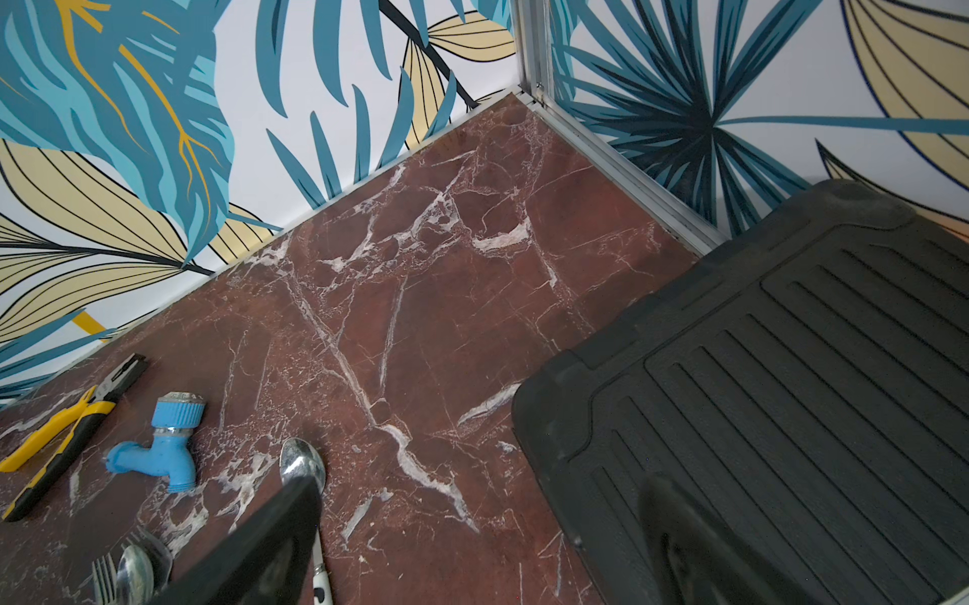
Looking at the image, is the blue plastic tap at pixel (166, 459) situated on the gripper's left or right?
left

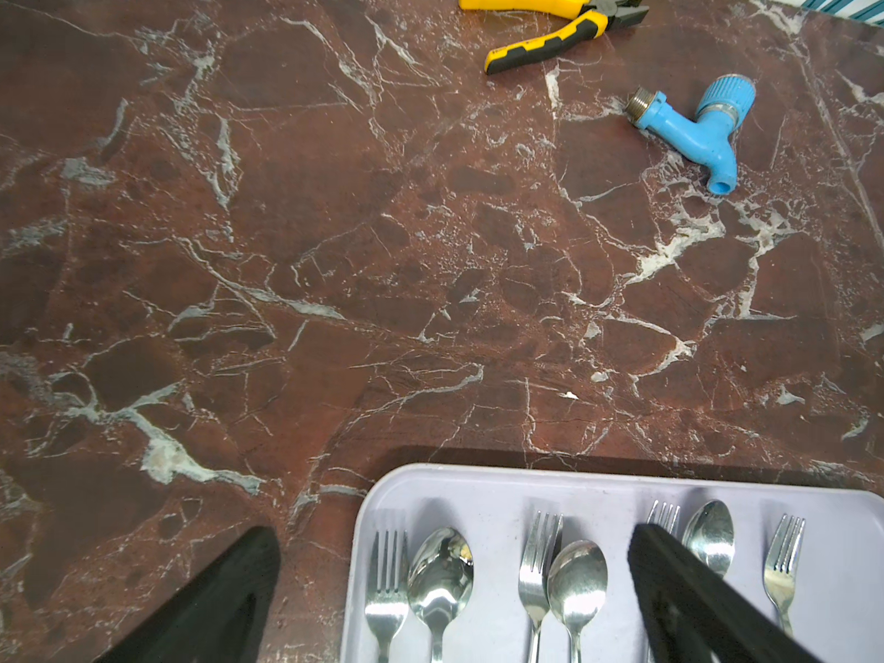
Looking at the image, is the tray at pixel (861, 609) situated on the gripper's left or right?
right

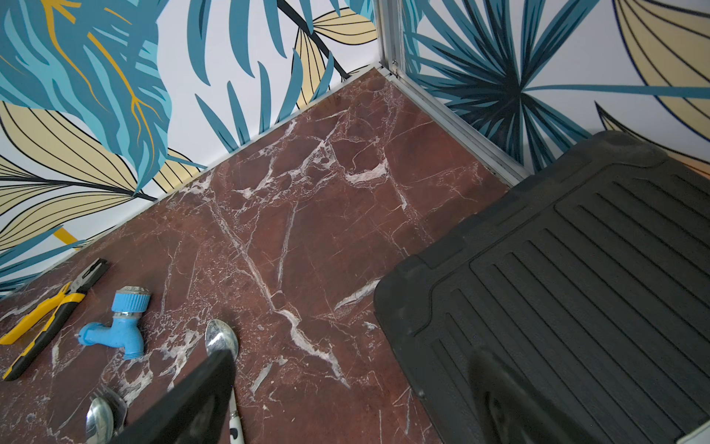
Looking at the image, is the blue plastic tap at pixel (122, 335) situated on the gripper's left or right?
left

